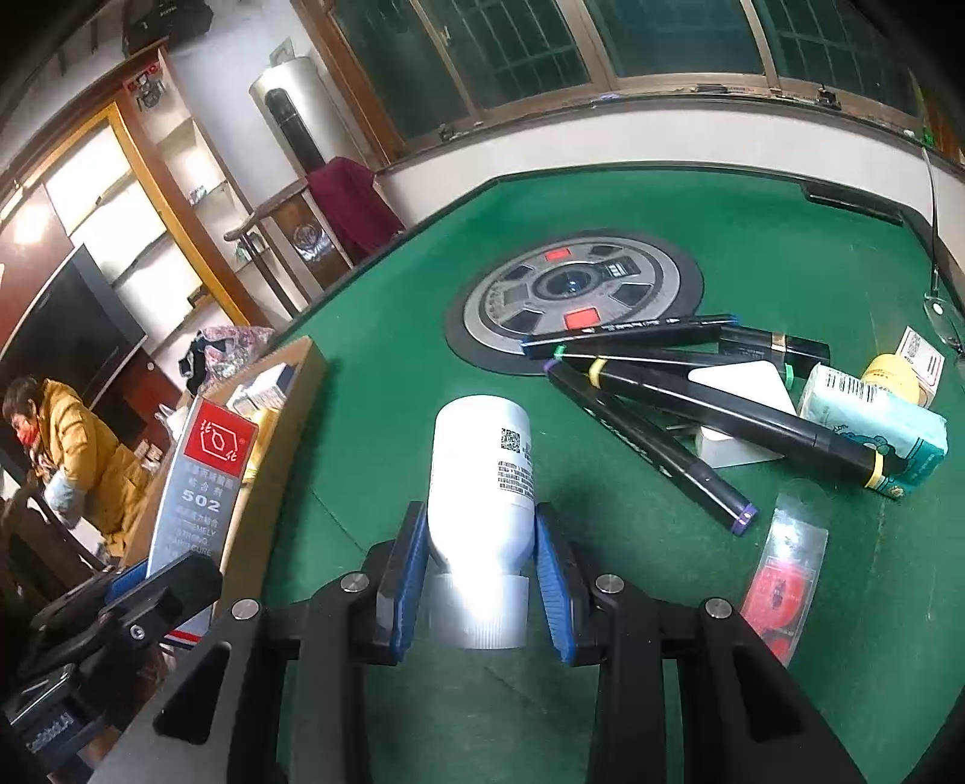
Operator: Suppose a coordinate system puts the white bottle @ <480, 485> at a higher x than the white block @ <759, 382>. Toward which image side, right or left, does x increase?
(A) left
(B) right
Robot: (A) left
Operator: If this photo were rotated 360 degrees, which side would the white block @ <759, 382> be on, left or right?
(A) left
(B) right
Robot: (B) right
